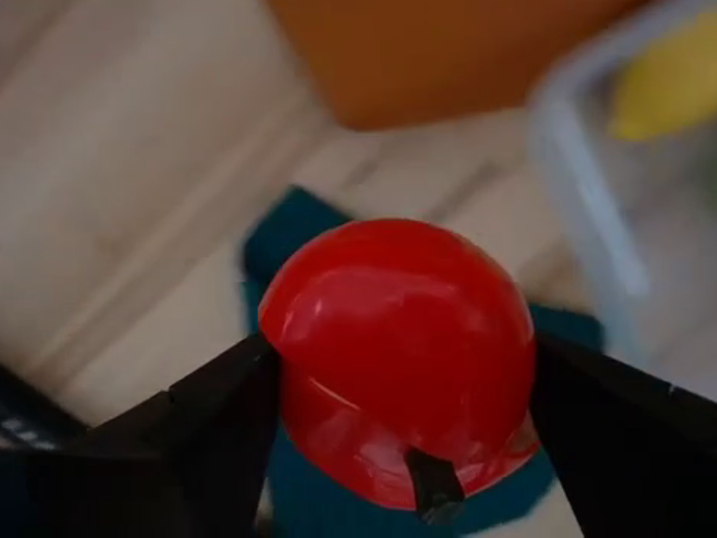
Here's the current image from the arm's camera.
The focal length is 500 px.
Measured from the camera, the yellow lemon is 180 millimetres away.
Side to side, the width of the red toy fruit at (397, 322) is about 46 millimetres.
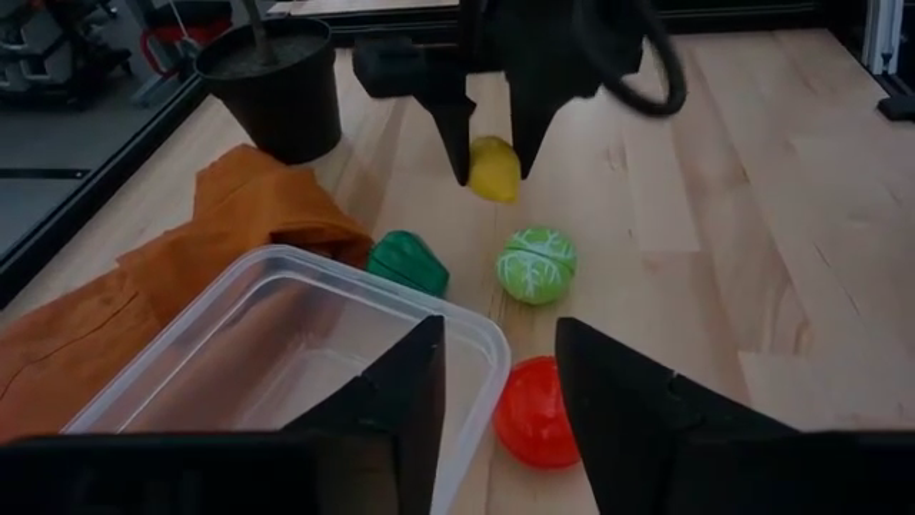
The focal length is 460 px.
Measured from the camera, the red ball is 219 millimetres away.
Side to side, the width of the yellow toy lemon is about 34 millimetres.
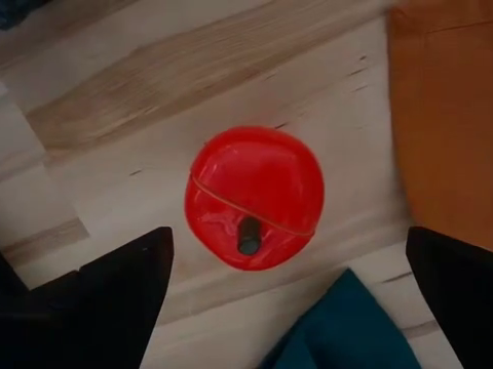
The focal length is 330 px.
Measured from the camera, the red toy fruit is 118 millimetres away.
